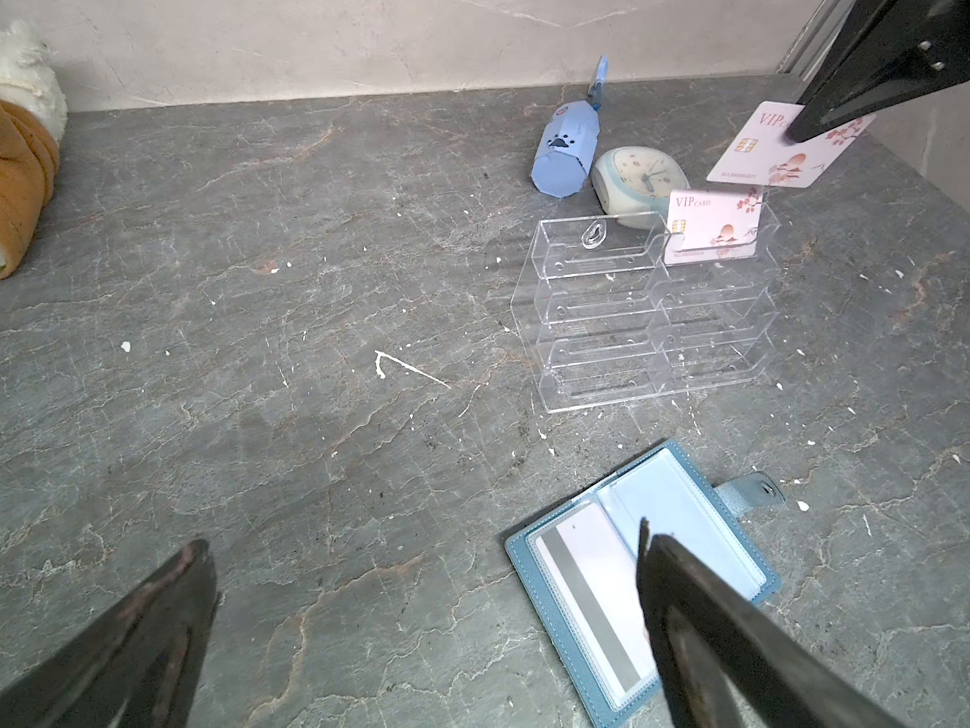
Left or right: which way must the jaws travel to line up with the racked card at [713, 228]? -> Right
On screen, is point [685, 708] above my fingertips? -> No
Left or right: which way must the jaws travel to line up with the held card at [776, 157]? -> Right
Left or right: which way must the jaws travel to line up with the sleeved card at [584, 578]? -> Right
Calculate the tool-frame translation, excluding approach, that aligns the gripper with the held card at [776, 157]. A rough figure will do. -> Right 24cm; up 5cm
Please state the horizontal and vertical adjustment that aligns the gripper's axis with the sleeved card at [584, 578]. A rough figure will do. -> Right 10cm; down 17cm
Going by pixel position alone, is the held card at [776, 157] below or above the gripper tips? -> Above
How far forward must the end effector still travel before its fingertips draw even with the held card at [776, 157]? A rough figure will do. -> Approximately 24cm
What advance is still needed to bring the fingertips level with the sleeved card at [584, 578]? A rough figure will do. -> Approximately 11cm
